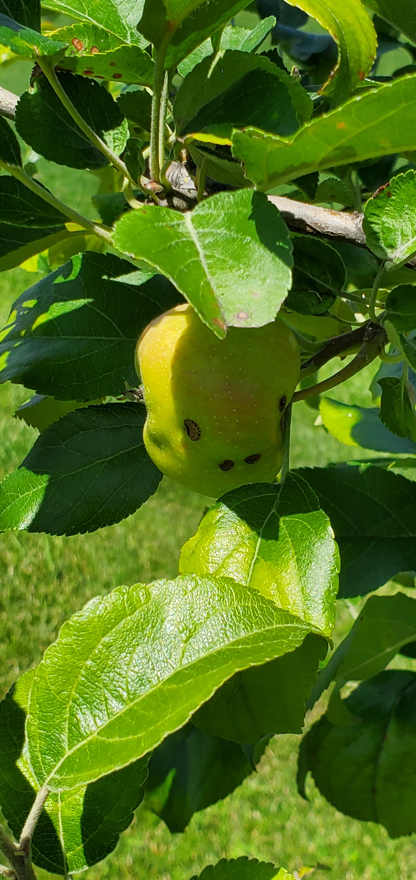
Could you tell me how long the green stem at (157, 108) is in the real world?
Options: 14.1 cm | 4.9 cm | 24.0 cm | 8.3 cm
4.9 cm
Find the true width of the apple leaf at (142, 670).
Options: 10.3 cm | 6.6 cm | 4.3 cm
4.3 cm
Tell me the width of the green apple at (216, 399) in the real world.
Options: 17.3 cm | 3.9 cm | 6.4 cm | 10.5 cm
6.4 cm
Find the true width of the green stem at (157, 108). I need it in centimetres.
0.3 cm.
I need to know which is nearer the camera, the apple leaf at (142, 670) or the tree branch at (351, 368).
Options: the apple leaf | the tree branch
the apple leaf
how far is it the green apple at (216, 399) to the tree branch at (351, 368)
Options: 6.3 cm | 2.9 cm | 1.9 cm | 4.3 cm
6.3 cm
